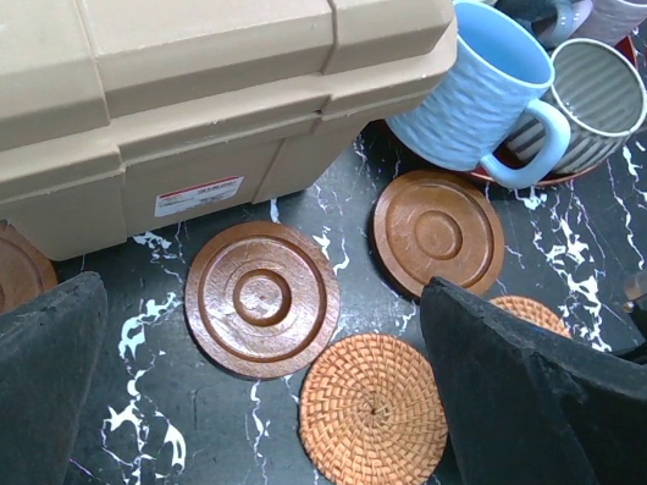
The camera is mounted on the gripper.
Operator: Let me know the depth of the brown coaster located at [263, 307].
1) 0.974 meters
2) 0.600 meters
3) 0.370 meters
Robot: 3
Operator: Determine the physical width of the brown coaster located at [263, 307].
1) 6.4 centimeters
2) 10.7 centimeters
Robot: 2
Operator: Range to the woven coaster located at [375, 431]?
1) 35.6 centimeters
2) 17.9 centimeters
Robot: 1
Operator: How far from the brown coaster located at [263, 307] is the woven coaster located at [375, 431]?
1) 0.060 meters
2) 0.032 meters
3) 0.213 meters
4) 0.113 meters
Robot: 4
